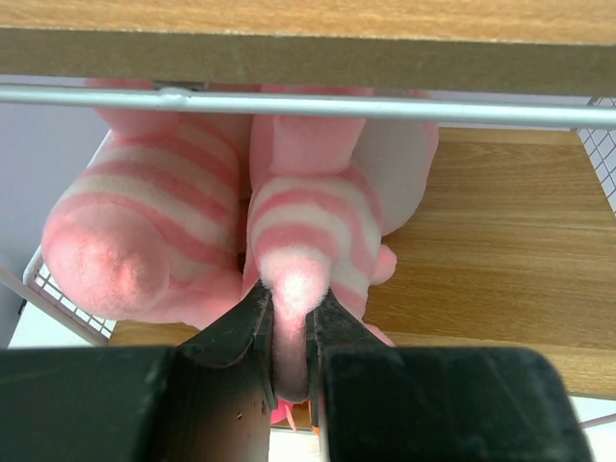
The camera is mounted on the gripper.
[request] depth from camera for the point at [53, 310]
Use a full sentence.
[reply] From the lens, the point at [53, 310] is about 16.2 centimetres away.
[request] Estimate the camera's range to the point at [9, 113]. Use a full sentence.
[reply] From where the picture was taken, the point at [9, 113] is about 33.1 centimetres away.
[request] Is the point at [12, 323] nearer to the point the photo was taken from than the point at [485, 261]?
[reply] Nope.
